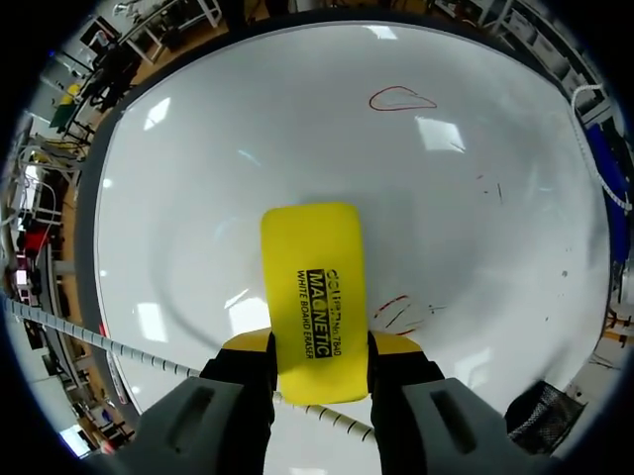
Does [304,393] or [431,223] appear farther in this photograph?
[431,223]

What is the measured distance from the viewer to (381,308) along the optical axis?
121 mm

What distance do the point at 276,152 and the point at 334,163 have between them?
4.1cm

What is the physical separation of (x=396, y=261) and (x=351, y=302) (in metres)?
0.046

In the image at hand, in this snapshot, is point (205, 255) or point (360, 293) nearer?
point (360, 293)

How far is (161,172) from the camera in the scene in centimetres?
14.4

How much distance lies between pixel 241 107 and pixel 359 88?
9.9 centimetres

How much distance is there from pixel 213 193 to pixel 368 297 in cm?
12.9

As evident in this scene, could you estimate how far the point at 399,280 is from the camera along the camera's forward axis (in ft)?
0.399

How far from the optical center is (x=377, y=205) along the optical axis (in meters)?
0.126

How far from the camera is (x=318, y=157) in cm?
13.1

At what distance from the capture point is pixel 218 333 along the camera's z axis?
0.422 ft

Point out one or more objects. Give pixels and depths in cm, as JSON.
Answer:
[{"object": "eraser", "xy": [312, 296], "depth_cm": 9.3}]

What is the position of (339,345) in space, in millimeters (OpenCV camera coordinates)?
(8, 49, 90)

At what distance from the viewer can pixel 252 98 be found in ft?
0.460

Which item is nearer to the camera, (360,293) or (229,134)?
(360,293)

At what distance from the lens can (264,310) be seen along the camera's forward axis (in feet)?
0.417

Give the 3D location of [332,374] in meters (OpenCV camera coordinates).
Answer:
(0.005, 0.065, 0.088)
